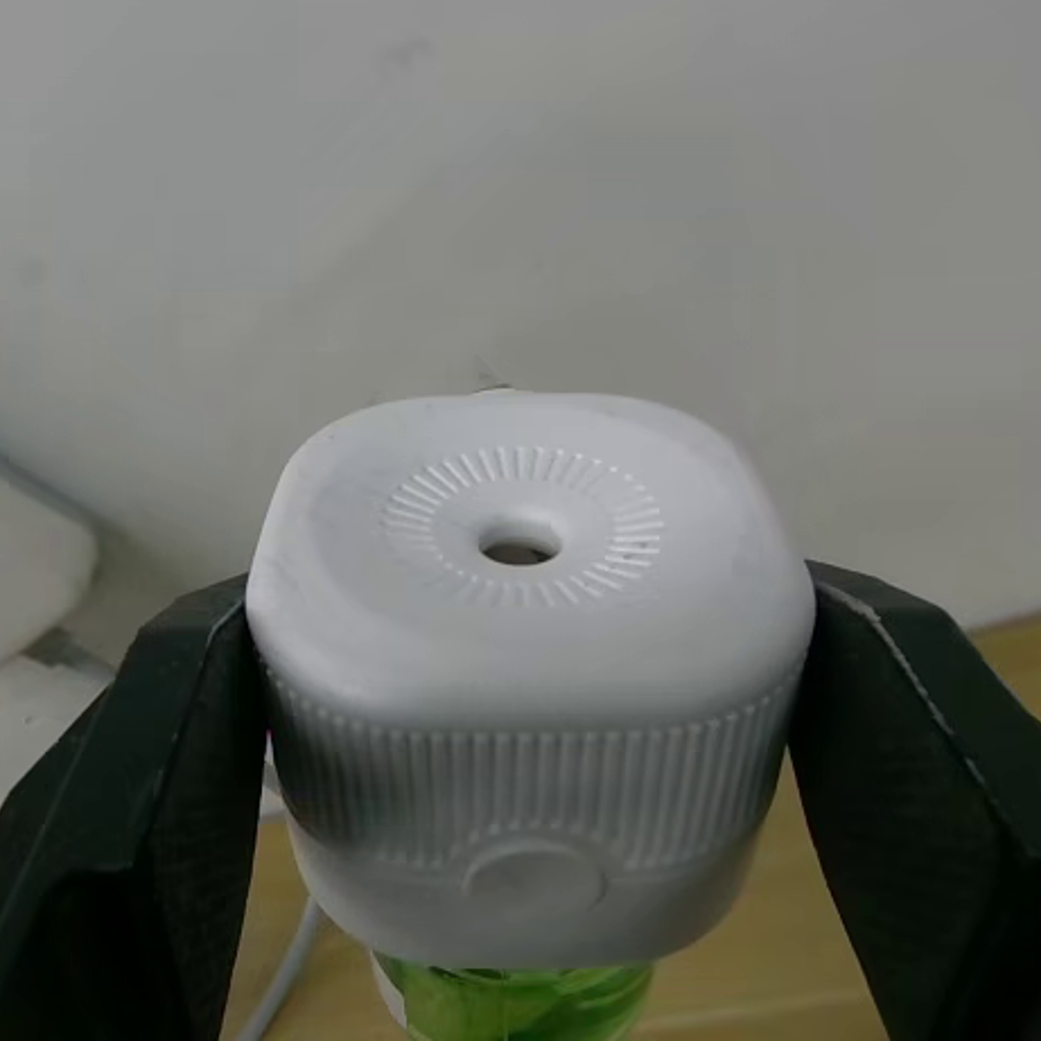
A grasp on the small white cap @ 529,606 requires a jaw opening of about 4.7 centimeters.
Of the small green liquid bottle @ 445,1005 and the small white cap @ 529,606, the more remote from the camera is the small green liquid bottle.
